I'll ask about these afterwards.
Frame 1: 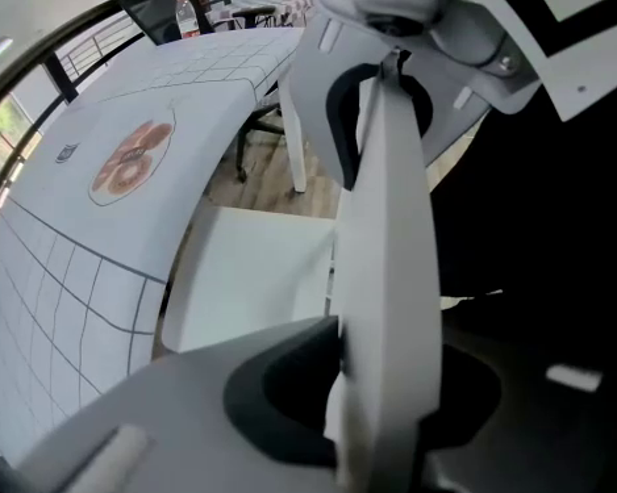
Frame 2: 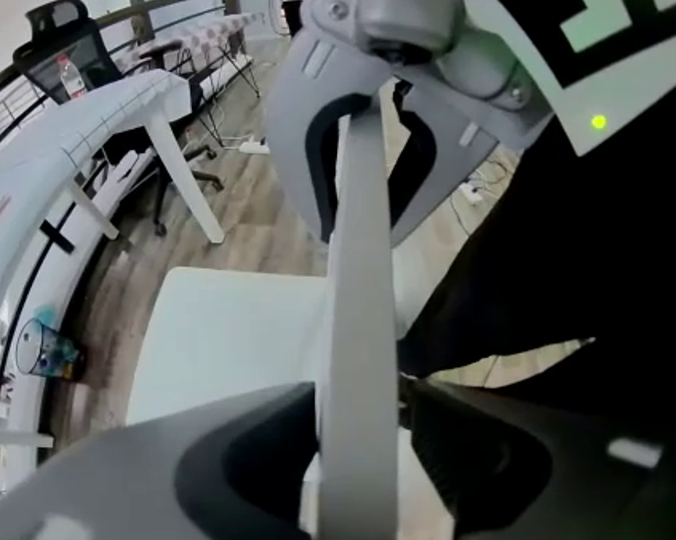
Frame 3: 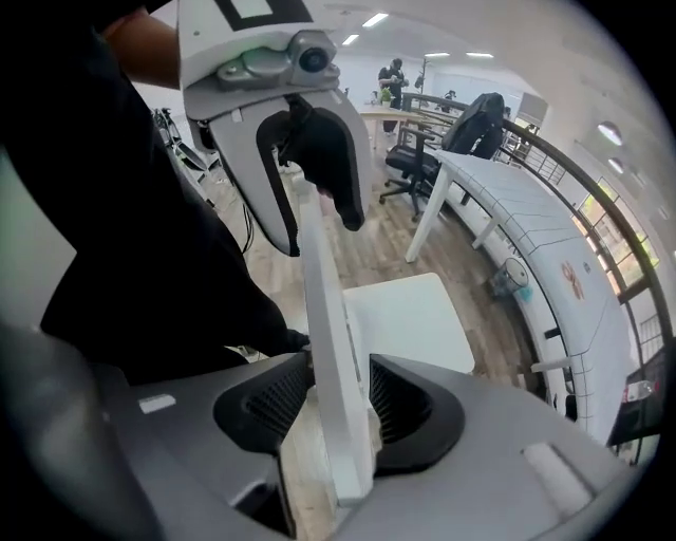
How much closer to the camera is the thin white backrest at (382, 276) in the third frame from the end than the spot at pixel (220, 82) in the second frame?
1780 mm
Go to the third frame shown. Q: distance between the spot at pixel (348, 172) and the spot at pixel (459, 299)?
1185 mm
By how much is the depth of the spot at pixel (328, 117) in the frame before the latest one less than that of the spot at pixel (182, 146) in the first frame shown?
114 mm
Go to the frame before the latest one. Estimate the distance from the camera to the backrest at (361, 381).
69 mm
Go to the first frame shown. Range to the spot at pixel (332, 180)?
1047 mm
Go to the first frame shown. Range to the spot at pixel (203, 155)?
208 mm
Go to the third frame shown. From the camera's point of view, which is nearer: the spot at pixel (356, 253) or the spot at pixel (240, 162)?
the spot at pixel (240, 162)
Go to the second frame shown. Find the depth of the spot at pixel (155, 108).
515 mm
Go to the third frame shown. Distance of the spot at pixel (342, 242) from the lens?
1220 mm
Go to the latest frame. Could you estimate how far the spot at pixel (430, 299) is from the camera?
509 mm
